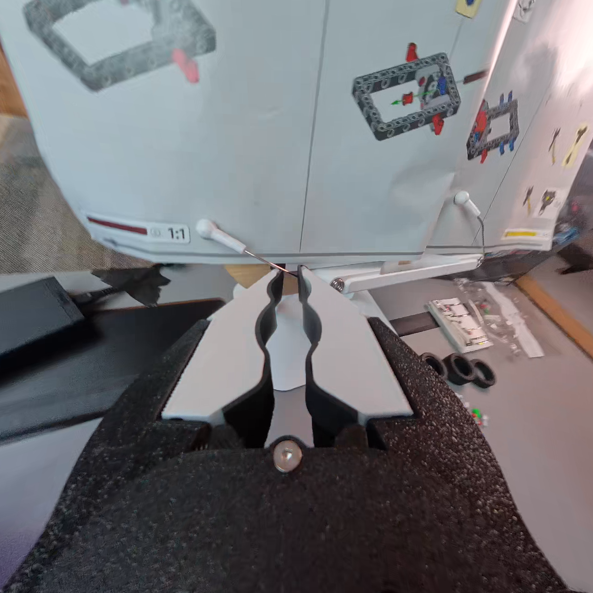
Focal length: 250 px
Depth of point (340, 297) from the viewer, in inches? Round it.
It's 4 in away.

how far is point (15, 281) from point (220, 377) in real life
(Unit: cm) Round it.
It comes to 34 cm.

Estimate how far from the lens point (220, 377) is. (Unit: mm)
I'd say 73 mm.

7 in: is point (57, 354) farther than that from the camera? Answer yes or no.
yes

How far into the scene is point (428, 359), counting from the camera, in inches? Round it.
Roughly 14 in.

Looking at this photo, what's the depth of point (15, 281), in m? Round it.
About 0.27 m from the camera.

